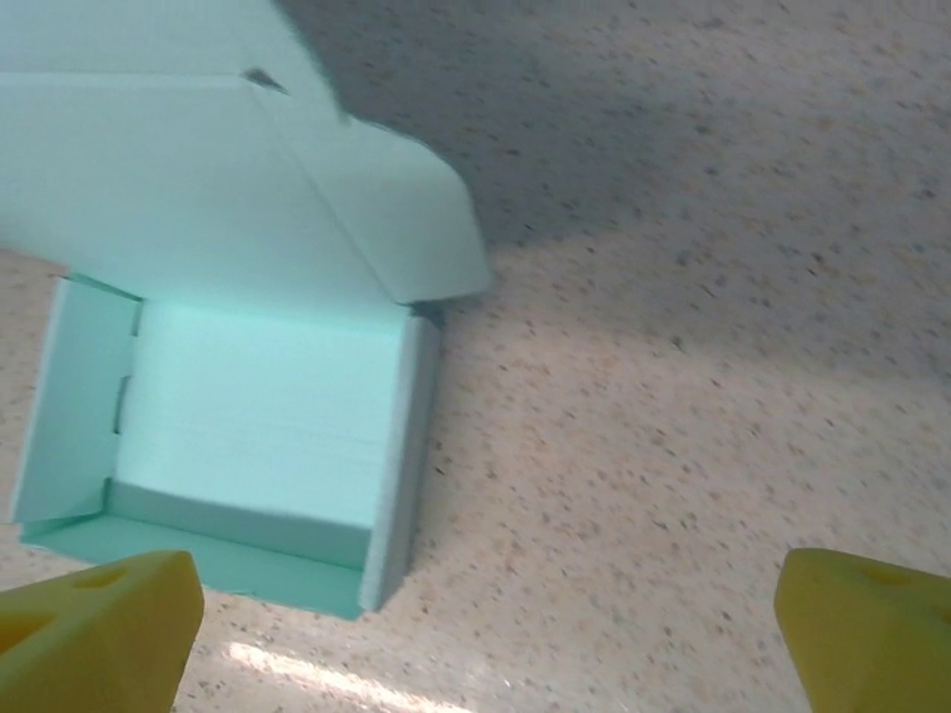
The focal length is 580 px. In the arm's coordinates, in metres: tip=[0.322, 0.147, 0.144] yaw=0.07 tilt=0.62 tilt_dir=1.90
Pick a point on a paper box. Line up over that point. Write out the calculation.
Paper box: at (256, 238)
Spot straight below the gripper: (547, 498)
Offset right in the image ~ -0.079 m
Offset up in the image ~ 0.083 m
Image right, in the arm's axes = (cos(yaw), sin(yaw)) = (cos(0.07), sin(0.07)) = (0.998, 0.070)
Image up, in the arm's axes = (-sin(yaw), cos(yaw)) = (-0.070, 0.998)
Move = offset right * image right + offset up * image up = -0.079 * (0.998, 0.070) + 0.083 * (-0.070, 0.998) = (-0.085, 0.077) m
Target = tip + move = (0.322, 0.147) + (-0.085, 0.077) = (0.237, 0.224) m
Length of the move = sqrt((-0.085)**2 + 0.077**2) = 0.115 m
Already lined up (within 0.02 m)? 0.115 >= 0.02, so no
